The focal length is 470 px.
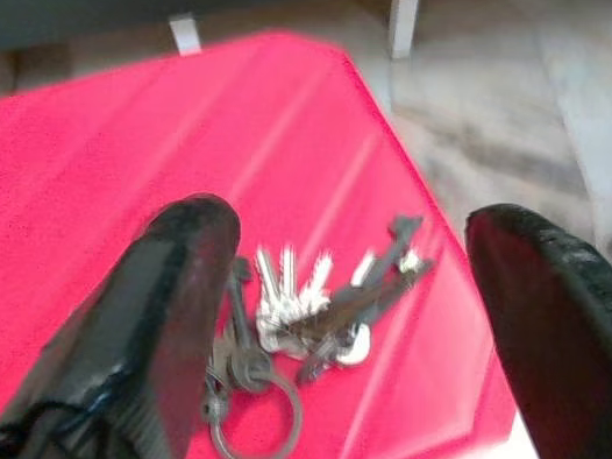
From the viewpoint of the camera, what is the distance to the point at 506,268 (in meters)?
0.082

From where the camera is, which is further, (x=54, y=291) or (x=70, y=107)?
(x=70, y=107)

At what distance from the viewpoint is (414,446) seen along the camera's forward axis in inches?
7.18

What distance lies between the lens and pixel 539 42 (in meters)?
0.922

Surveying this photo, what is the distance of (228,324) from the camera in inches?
8.02

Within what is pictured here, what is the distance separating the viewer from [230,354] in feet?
0.632

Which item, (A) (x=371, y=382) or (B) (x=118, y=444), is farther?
(A) (x=371, y=382)

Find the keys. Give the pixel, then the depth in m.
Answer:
[301, 315], 0.203 m

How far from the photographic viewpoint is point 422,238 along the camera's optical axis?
0.751 feet

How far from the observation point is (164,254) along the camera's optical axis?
0.229ft

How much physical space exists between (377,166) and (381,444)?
0.137 meters

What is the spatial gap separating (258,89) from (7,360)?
0.613 feet

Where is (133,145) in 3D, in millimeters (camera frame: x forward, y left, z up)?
(262, 96, 47)

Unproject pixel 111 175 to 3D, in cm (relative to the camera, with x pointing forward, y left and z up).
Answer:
(25.2, 10.3, 2.9)

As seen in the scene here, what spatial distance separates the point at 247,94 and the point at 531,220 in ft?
0.747

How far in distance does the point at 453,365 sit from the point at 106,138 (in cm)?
21.4

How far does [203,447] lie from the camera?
18.2 cm

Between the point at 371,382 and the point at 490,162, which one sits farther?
the point at 490,162
